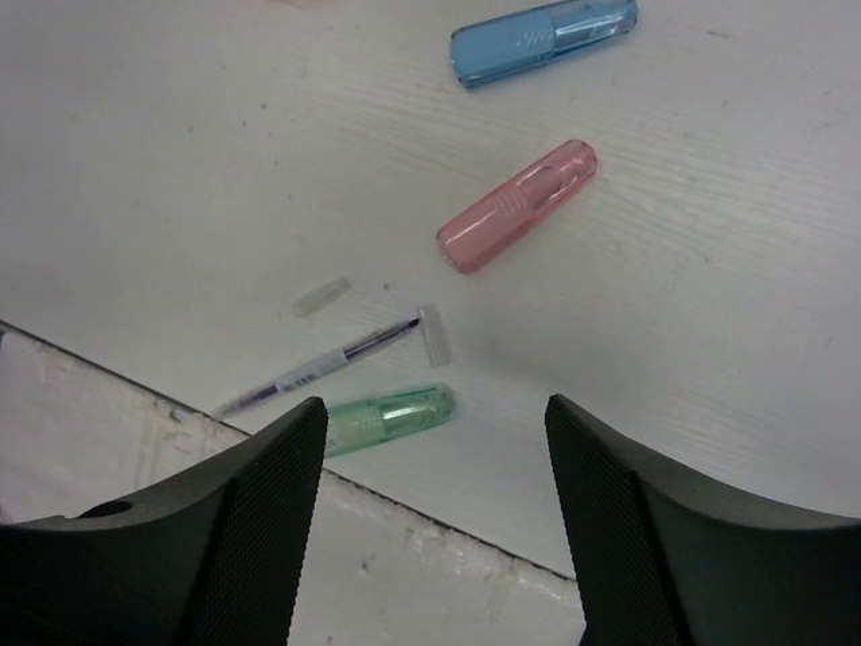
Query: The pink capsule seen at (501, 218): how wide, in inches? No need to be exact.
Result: 1 in
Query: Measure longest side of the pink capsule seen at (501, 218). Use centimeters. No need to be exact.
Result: 9 cm
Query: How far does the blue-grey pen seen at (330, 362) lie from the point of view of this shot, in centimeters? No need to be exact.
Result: 29 cm
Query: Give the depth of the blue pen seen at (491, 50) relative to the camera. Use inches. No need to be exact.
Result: 10 in
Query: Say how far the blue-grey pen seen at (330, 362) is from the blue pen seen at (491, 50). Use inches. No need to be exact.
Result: 7 in
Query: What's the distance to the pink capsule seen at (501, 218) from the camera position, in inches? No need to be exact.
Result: 10 in
